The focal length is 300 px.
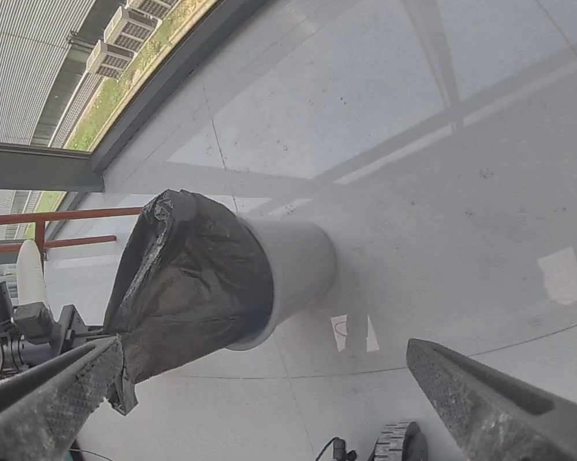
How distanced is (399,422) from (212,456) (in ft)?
2.43

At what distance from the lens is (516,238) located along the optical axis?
0.43 meters

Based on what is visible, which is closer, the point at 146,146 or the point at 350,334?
the point at 350,334

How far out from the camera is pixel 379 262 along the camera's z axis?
57.2cm

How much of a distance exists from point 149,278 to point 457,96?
554 mm

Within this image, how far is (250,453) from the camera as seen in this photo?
0.82 m

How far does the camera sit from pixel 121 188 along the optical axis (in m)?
1.14

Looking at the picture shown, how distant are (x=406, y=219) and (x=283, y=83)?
16.43 inches

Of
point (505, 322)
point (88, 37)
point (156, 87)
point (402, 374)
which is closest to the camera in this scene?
point (505, 322)

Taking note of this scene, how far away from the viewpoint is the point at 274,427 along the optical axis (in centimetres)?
75.4

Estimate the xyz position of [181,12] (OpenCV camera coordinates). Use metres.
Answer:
(-0.301, -0.615, 0.686)

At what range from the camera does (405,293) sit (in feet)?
1.80

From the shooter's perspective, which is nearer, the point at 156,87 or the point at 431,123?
the point at 431,123

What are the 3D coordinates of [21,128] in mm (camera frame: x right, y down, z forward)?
(-1026, -369, 854)

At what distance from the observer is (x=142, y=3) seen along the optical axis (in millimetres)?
622

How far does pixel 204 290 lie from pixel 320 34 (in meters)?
0.59

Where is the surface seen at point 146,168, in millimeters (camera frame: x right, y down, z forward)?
(-518, -222, 1011)

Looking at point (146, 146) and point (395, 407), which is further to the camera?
point (146, 146)

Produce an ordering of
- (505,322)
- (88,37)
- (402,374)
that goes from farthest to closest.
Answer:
(88,37) > (402,374) > (505,322)

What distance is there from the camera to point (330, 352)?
0.65 metres

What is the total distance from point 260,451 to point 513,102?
105.0 cm

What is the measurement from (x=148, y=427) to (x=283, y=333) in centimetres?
103.0

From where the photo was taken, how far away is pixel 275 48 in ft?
2.17
